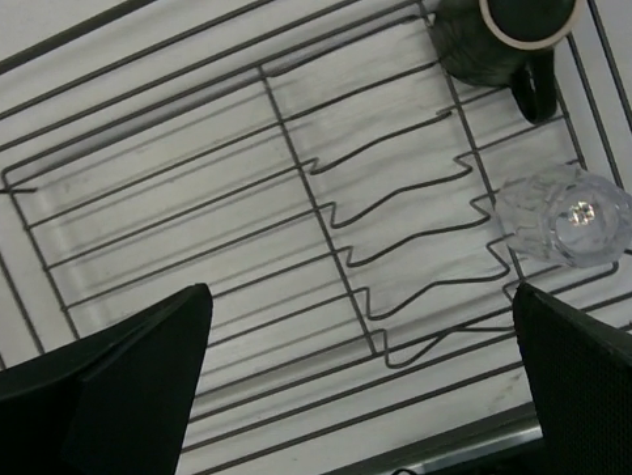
(1) Depth of the spot at pixel (466, 84) from the viewer?
a) 330 mm
b) 171 mm
Solution: a
(2) The spot at pixel (603, 211) is how far from the spot at pixel (160, 1)?
a) 585 mm
b) 160 mm
c) 306 mm
Solution: c
(3) How far does the spot at pixel (466, 84) sit from the spot at pixel (164, 135)?
a) 208 mm
b) 148 mm
Solution: a
(4) Which sits closer to the camera, the spot at pixel (577, 34) or the spot at pixel (603, 211), in this frame?
a) the spot at pixel (603, 211)
b) the spot at pixel (577, 34)
Solution: a
(5) Can you tell how far the spot at pixel (164, 135) is from the camera?
a) 549 mm
b) 831 mm
c) 362 mm
Solution: c
(6) Along the viewing direction, how far away is the spot at pixel (160, 1)?
a) 349 mm
b) 211 mm
Solution: a
(7) Depth estimate for the spot at pixel (343, 439), please.
a) 377 mm
b) 175 mm
Solution: a
